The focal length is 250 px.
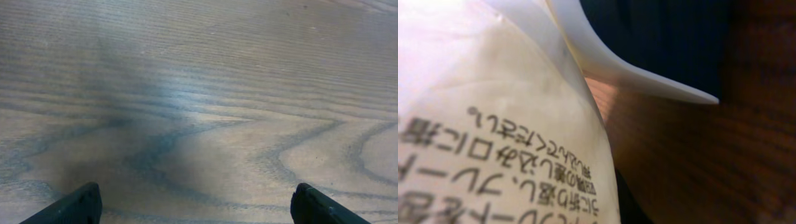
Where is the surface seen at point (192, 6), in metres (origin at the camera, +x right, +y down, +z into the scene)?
(-0.007, -0.113, 0.261)

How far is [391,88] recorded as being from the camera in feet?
1.021

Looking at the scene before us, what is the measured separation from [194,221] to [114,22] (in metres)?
0.186

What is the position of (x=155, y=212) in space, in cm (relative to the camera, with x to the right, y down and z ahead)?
(-3.1, 7.2, 17.5)

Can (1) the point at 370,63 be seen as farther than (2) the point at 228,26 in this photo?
Yes

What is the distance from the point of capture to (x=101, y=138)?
0.600 ft

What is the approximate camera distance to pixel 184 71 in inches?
8.95

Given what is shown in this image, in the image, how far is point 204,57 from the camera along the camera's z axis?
24.0 centimetres

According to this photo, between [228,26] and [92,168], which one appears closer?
[92,168]

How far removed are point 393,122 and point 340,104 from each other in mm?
76

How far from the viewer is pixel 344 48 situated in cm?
31.4

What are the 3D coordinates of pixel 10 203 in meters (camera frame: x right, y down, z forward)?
(-0.119, 0.058, 0.151)

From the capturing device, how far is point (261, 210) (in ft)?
0.654

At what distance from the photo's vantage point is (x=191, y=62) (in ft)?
0.764

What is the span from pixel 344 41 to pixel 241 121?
0.671 feet

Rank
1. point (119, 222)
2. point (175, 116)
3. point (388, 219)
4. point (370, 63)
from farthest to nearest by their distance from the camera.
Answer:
point (370, 63) → point (388, 219) → point (175, 116) → point (119, 222)

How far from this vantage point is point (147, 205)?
175mm

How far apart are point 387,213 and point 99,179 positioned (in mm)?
265

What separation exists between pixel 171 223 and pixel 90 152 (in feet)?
0.255

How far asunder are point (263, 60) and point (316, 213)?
0.207 metres

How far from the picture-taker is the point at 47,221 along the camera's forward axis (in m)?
0.066

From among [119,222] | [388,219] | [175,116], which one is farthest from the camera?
[388,219]
